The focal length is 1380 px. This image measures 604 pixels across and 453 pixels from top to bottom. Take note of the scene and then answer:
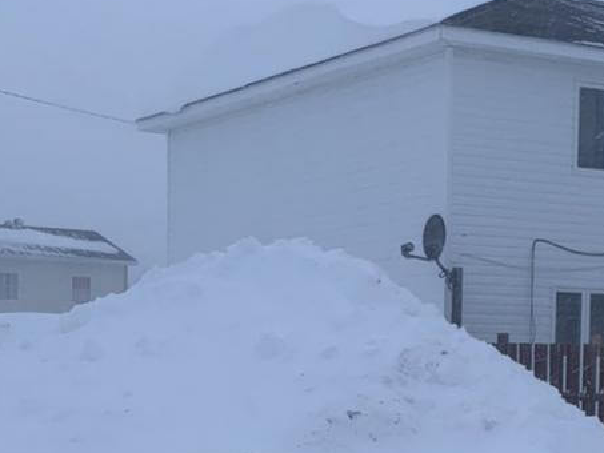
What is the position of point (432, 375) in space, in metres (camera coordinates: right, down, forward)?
(1.16, 1.31, 12.07)

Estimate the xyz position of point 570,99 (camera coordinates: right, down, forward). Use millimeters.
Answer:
(3938, -1867, 20218)

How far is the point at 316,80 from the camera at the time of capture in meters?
21.9

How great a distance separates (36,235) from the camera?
63.5 meters

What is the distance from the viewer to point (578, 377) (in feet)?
52.3

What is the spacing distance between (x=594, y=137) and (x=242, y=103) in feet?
21.6

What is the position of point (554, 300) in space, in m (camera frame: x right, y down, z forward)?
(3.70, 1.08, 20.05)

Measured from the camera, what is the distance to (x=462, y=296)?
19.0 meters

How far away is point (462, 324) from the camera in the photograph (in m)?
18.9

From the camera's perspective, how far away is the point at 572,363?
15934 millimetres

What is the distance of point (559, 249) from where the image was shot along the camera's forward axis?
20.0m

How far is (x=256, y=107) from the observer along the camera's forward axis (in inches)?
960

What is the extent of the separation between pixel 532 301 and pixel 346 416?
9082 millimetres

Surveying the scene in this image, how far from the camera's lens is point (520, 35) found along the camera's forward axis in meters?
19.3
